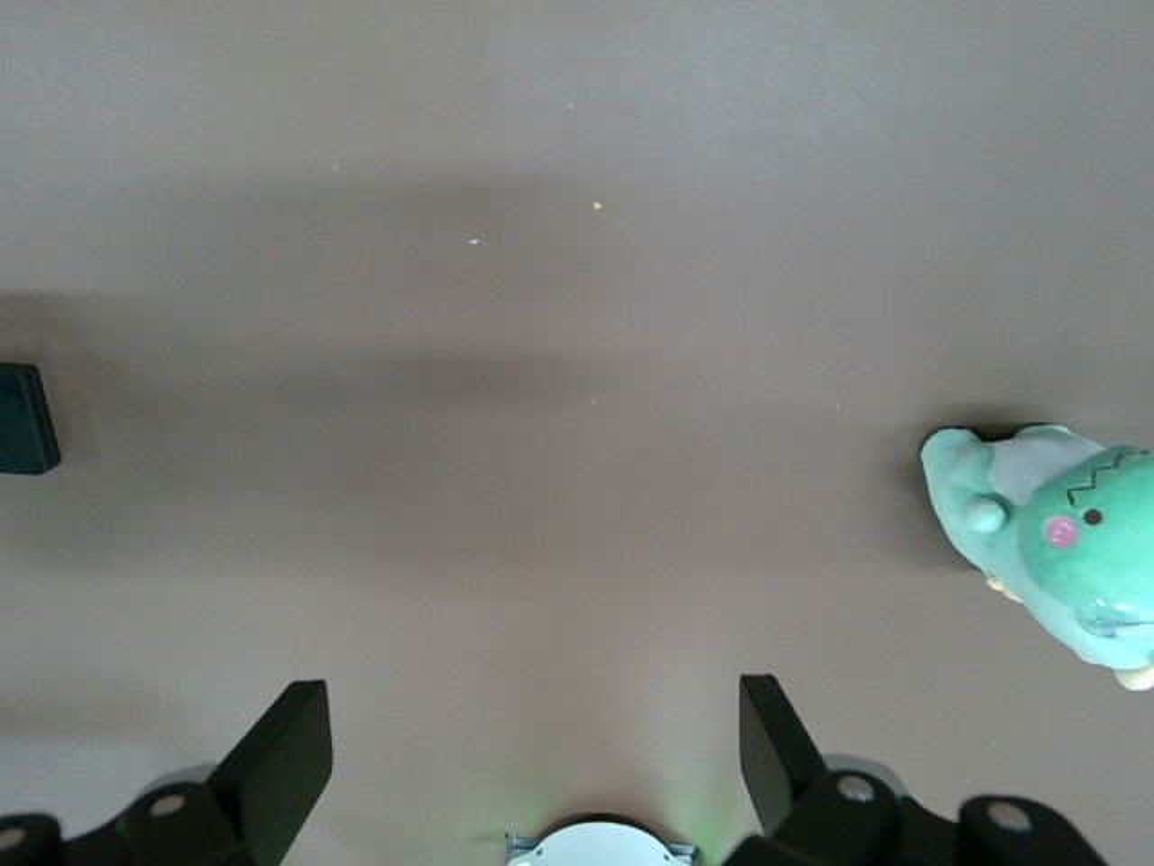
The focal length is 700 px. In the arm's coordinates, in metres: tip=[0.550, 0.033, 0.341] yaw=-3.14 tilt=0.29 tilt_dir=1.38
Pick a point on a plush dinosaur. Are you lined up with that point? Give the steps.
Plush dinosaur: at (1061, 549)
Spot straight below the gripper: (587, 329)
Offset right in the image ≈ 0.260 m
Offset up in the image ≈ -0.085 m
Image right, in the arm's axes = (cos(yaw), sin(yaw)) = (cos(-3.14), sin(-3.14)) = (-1.000, -0.002)
Image up, in the arm's axes = (-sin(yaw), cos(yaw)) = (0.002, -1.000)
Move = offset right × image right + offset up × image up = 0.260 × (-1.000, -0.002) + (-0.085) × (0.002, -1.000) = (-0.260, 0.084) m
Target = tip + move = (0.550, 0.033) + (-0.260, 0.084) = (0.290, 0.117) m
Length of the move = √((-0.260)² + 0.084²) = 0.273 m
Lined up (within 0.02 m)? 0.273 ≥ 0.02, so no
